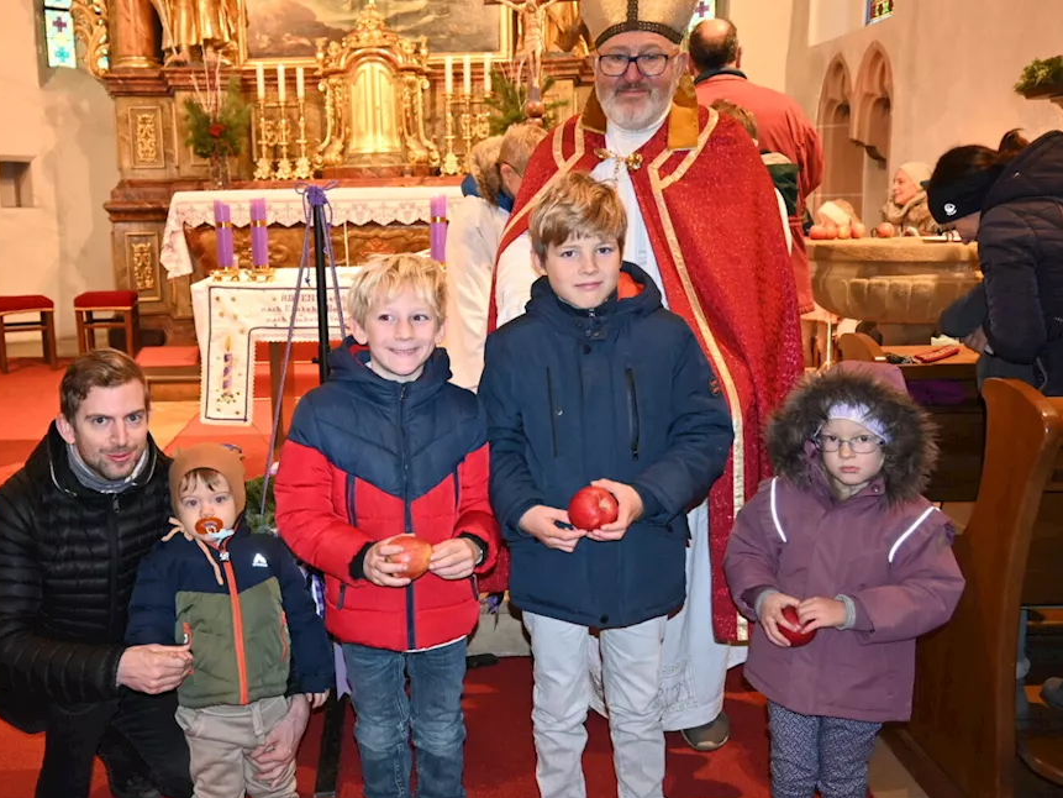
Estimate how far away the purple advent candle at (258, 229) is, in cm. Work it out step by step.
Endpoints: (257, 198), (260, 268)
Physical span ≈ 36.3 cm
Span in pixels = √((260 - 257)² + (268 - 198)²) = 70 px
Focal length ≈ 1050 px
Distance from the camera = focal length × physical span / span in pixels = 1050 × 36.3 / 70 = 544.5 cm
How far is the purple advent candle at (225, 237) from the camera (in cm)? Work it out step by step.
Endpoints: (218, 200), (227, 274)
Physical span ≈ 38.9 cm
Span in pixels = √((227 - 218)² + (274 - 200)²) = 75 px
Distance from the camera = focal length × physical span / span in pixels = 1050 × 38.9 / 75 = 544.6 cm
